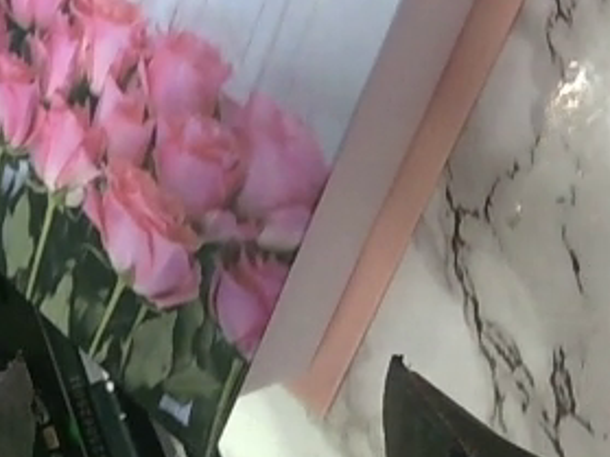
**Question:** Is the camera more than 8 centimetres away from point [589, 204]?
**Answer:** Yes

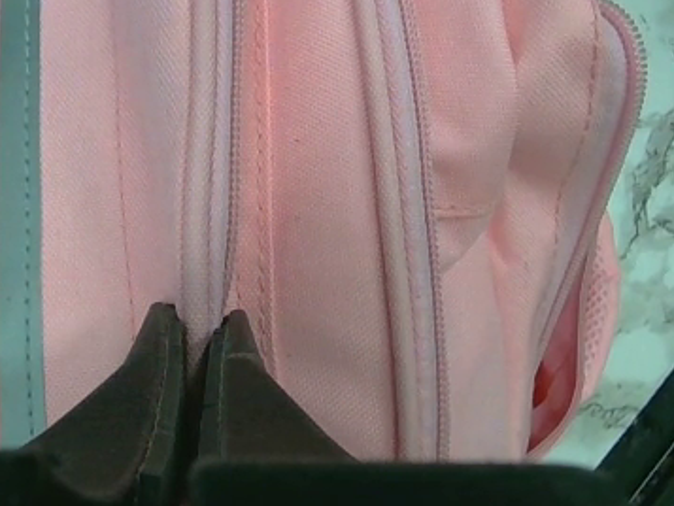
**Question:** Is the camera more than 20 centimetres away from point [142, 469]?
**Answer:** No

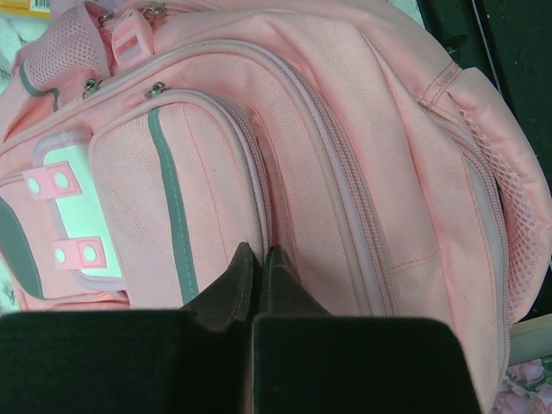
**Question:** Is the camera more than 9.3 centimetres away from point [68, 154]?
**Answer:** Yes

